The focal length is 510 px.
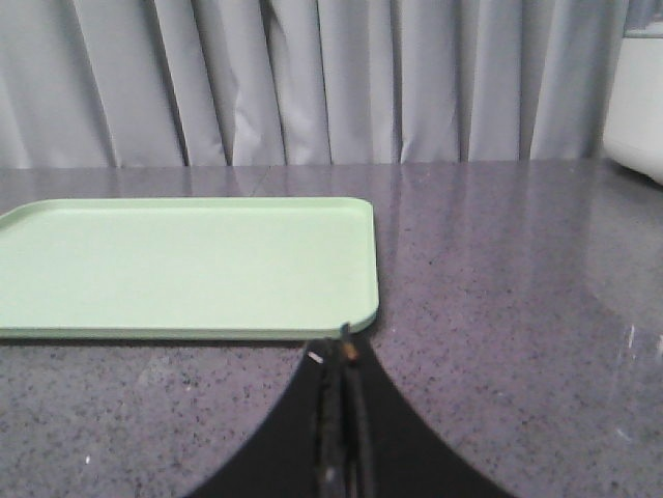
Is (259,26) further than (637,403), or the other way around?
(259,26)

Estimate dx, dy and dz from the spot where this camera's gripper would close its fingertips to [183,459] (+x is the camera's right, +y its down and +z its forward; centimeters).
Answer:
(-6.7, 6.7, 11.3)

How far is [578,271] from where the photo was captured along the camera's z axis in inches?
15.48

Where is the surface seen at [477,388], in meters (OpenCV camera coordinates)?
(0.077, 0.079, 0.267)

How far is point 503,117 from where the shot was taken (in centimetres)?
70.9

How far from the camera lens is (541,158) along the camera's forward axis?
73.6 centimetres

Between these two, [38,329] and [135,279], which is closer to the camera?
[38,329]

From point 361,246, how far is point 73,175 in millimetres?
494

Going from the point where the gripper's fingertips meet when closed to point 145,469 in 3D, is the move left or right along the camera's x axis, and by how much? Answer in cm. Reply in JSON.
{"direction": "left", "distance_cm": 8.3}

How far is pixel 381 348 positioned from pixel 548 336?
10.2cm

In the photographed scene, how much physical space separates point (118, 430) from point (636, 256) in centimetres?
39.4

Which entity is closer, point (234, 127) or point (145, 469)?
point (145, 469)

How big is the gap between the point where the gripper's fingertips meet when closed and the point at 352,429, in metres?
0.037

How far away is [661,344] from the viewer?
0.979ft

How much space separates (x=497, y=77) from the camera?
2.243 ft

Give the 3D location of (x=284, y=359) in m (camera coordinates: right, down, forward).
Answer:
(-0.026, 0.071, 0.297)

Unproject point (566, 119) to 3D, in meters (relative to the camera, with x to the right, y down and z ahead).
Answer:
(0.330, -0.162, 0.714)

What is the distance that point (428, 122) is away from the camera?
717 millimetres

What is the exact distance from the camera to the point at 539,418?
0.246m

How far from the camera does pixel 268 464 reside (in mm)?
68

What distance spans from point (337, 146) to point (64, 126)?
40.1 centimetres

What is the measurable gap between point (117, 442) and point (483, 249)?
0.316m

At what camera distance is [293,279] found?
0.389 m

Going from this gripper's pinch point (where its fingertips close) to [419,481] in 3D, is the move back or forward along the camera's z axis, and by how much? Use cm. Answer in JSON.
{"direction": "back", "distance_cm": 5.4}

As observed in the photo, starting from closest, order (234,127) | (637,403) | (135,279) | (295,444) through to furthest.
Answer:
1. (295,444)
2. (637,403)
3. (135,279)
4. (234,127)

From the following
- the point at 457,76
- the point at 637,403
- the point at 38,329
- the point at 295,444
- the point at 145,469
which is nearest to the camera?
the point at 295,444

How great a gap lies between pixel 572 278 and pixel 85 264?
38.8 centimetres
